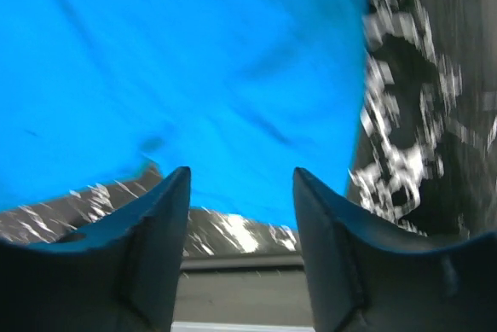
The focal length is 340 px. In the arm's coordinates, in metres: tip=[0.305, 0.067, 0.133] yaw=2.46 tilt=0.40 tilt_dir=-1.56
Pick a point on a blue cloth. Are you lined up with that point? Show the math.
Blue cloth: pixel (199, 45)
Where the gripper would land: (284, 71)
Offset right in the image ≈ -0.065 m
Offset up in the image ≈ 0.015 m
Image right, in the arm's axes = (cos(yaw), sin(yaw)) = (cos(2.46), sin(2.46)) = (-0.777, 0.630)
Image up, in the arm's axes = (-sin(yaw), cos(yaw)) = (-0.630, -0.777)
Move = offset right * image right + offset up * image up = -0.065 * (-0.777, 0.630) + 0.015 * (-0.630, -0.777) = (0.041, -0.053) m
Goal = tip + move = (0.305, 0.067) + (0.041, -0.053) = (0.346, 0.014) m
Distance to move = sqrt(0.041^2 + (-0.053)^2) = 0.067 m
Lined up (within 0.02 m)? 0.067 >= 0.02, so no
